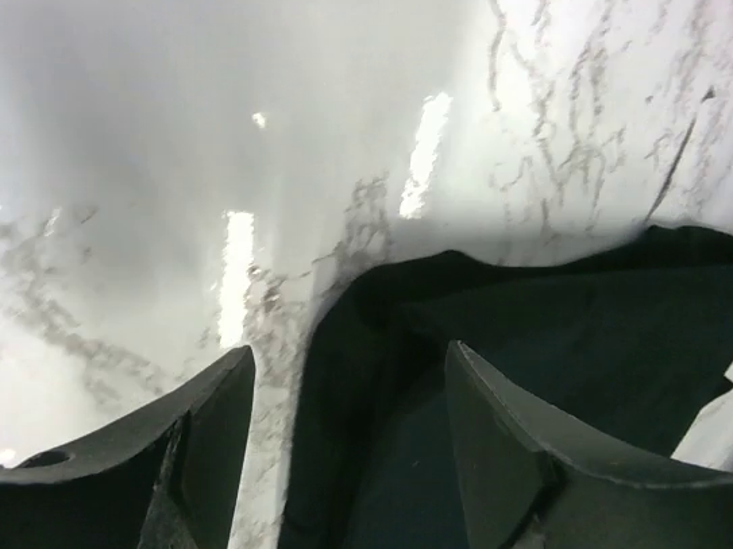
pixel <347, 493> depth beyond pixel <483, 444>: 125 mm.
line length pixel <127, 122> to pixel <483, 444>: 113 mm.
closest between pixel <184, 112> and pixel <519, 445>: Pixel <519, 445>.
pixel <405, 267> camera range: 197 mm.
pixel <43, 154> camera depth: 127 mm.
